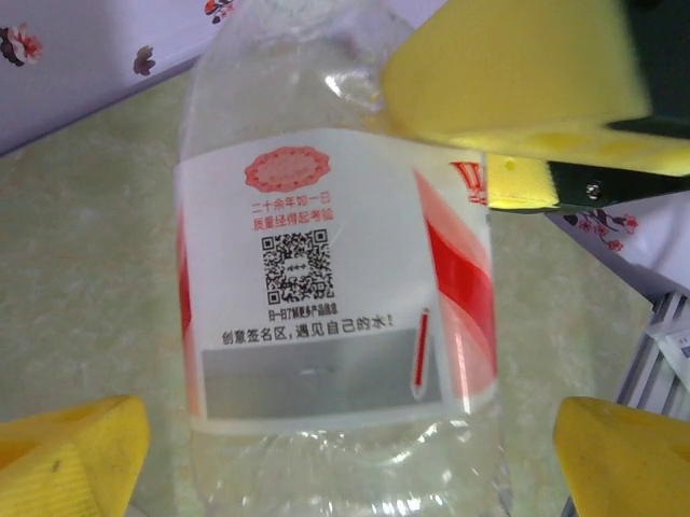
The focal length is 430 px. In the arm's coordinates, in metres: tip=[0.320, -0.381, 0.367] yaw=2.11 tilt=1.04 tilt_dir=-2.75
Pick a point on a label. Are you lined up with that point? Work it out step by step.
Label: pixel (325, 292)
Where the gripper would land, going straight down: (349, 390)
Error right in the image ≈ -0.011 m
Error up in the image ≈ 0.010 m
Image right, in the arm's axes = (cos(yaw), sin(yaw)) = (cos(2.11), sin(2.11)) = (-0.513, 0.858)
Image up, in the arm's axes = (-sin(yaw), cos(yaw)) = (-0.858, -0.513)
Move = error right × image right + error up × image up = -0.011 × (-0.513, 0.858) + 0.010 × (-0.858, -0.513) = (-0.003, -0.015) m
Goal = tip + move = (0.320, -0.381) + (-0.003, -0.015) = (0.317, -0.396) m
Length of the move = √((-0.003)² + (-0.015)²) = 0.015 m
Lined up (within 0.02 m)? 0.015 < 0.02, so yes
